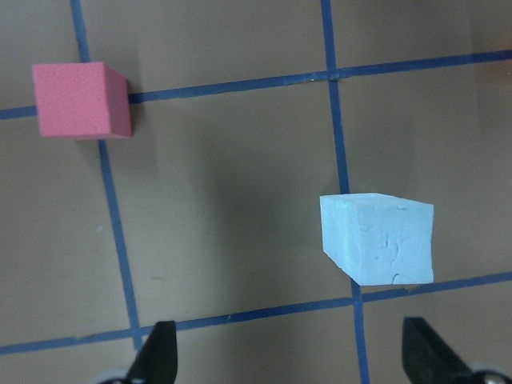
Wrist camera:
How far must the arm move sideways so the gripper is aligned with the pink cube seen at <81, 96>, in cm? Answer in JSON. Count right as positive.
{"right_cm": -16.1}
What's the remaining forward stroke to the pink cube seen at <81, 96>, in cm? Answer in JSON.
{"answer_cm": 16.2}
